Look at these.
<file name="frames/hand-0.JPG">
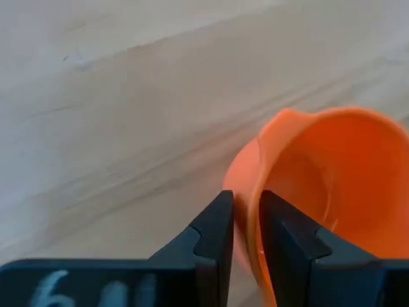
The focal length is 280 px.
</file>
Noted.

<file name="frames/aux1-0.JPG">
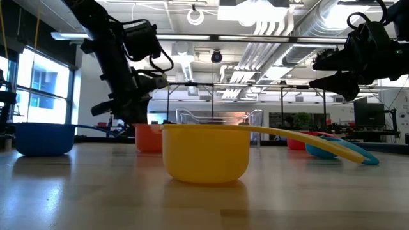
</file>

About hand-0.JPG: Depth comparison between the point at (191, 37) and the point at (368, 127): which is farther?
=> point at (191, 37)
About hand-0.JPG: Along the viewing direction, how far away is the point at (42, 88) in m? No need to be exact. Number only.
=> 0.13
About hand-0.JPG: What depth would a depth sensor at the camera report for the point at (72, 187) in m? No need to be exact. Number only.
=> 0.13
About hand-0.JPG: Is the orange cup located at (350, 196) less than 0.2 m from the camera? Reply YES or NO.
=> YES.
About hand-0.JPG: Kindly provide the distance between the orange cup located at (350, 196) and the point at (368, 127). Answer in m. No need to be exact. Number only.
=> 0.04
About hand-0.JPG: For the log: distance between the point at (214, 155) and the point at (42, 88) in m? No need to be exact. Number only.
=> 0.08
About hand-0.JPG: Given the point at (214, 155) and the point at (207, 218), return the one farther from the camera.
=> point at (214, 155)
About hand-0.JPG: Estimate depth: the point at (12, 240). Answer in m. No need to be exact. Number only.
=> 0.12
